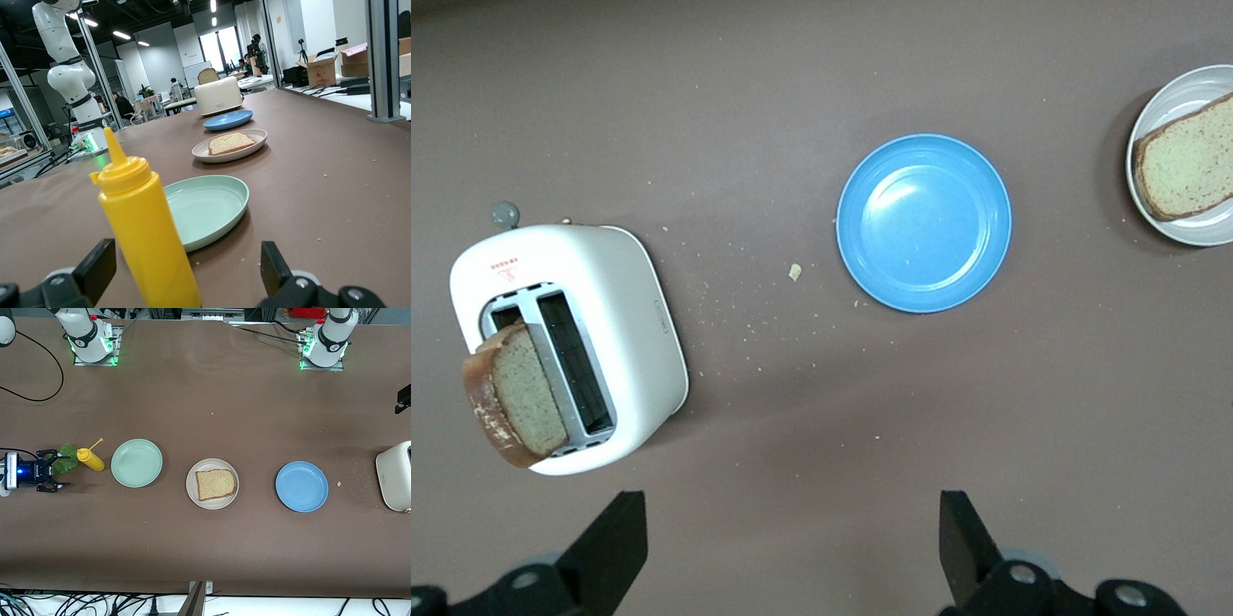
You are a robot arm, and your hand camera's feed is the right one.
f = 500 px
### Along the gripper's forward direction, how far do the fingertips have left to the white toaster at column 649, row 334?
I'd say 33.5 centimetres.

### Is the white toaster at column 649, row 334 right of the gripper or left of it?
Easy: left.

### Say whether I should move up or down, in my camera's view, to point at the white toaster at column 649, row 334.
It's up.

